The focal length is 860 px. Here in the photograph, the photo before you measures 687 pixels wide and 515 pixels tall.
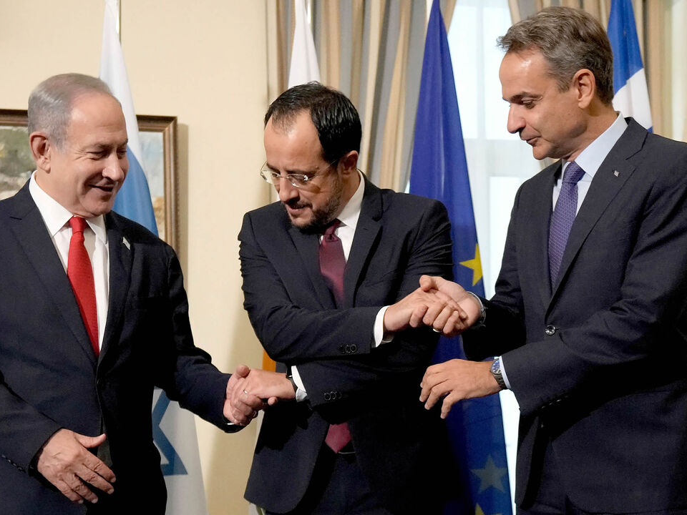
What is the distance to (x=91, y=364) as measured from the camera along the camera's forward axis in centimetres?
222

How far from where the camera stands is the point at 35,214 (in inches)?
90.8

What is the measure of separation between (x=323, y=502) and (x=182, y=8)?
2.84 meters

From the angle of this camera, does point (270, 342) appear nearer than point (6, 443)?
No

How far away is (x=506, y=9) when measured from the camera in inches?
186

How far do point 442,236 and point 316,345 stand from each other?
0.54 metres

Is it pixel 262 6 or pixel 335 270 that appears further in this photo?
pixel 262 6

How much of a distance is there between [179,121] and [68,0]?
787 millimetres

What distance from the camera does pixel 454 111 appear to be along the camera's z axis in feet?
13.3

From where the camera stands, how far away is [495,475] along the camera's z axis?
3736mm

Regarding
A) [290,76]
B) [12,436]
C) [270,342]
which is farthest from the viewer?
[290,76]

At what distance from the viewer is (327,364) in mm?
2345

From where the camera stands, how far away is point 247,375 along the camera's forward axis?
8.15 feet

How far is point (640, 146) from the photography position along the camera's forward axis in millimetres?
2290

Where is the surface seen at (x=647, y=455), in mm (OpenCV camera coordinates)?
(758, 494, 2121)

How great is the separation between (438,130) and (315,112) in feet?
5.08

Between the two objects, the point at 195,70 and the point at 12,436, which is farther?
the point at 195,70

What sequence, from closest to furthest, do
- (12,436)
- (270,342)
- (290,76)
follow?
(12,436) → (270,342) → (290,76)

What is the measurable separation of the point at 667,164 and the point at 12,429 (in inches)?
69.4

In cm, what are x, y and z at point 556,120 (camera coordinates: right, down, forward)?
(60, -39, 240)

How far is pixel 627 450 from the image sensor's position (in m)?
2.14

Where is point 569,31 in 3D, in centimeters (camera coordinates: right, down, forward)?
(64, -64, 241)

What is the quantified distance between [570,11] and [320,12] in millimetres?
2136
